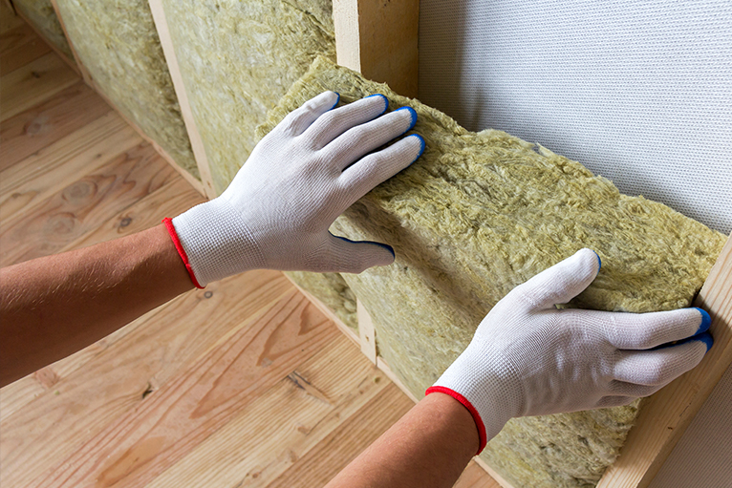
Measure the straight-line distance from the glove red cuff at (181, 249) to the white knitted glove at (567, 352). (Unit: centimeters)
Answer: 31.0cm
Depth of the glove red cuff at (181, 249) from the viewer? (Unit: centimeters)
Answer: 59.4cm
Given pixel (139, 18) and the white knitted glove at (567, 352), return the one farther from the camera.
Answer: Pixel (139, 18)
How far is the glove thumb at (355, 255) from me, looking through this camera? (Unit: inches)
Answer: 24.3in
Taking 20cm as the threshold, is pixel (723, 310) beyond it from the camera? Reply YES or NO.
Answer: YES
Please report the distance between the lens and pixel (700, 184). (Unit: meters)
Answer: 0.560m
